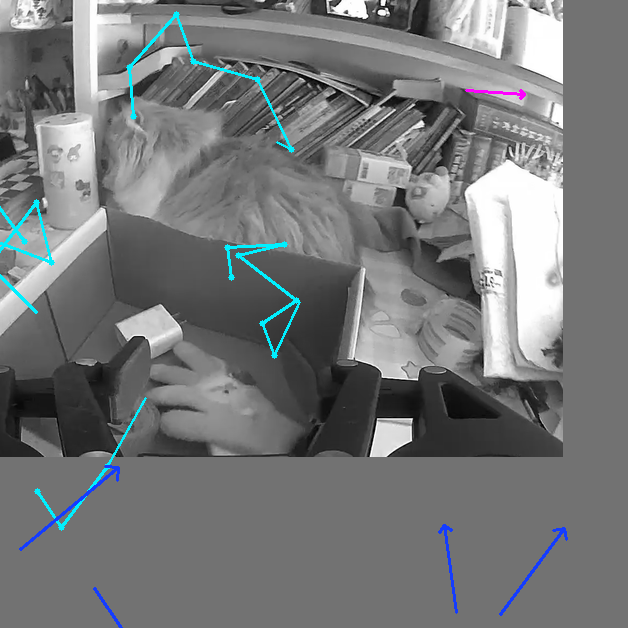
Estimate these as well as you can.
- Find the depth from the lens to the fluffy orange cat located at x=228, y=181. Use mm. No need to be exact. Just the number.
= 482
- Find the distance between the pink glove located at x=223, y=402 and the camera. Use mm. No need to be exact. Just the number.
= 286
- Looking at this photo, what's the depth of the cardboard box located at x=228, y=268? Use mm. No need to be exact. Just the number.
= 337
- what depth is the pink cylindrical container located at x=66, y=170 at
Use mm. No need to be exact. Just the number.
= 490
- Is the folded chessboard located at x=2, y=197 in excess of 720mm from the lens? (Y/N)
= N
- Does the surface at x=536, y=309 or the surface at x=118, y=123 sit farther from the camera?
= surface at x=118, y=123
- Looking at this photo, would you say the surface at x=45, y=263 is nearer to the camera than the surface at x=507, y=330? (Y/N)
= Y
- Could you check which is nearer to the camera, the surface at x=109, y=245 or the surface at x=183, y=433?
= surface at x=183, y=433
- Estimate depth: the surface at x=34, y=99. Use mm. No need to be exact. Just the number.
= 797
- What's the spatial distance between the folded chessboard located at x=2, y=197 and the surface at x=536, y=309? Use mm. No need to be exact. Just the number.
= 735
